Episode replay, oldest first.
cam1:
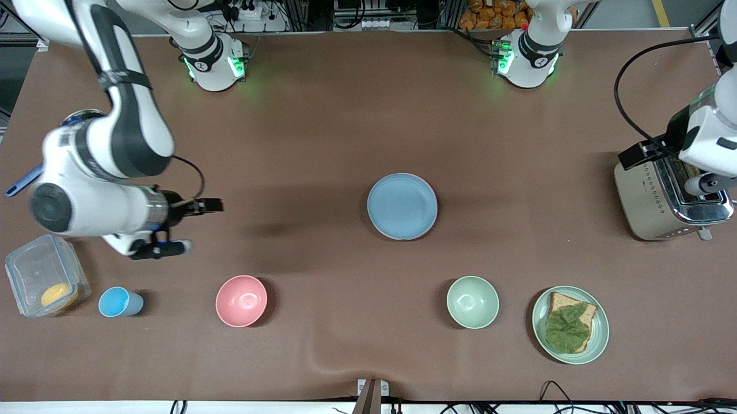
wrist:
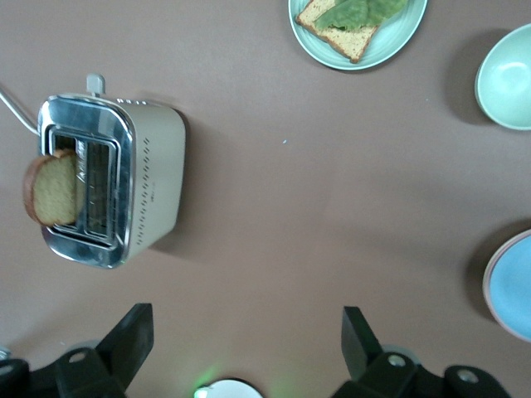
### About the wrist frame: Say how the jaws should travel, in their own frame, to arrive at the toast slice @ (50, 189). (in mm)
To get to the toast slice @ (50, 189): 286 millimeters left, 56 millimeters up and 275 millimeters forward.

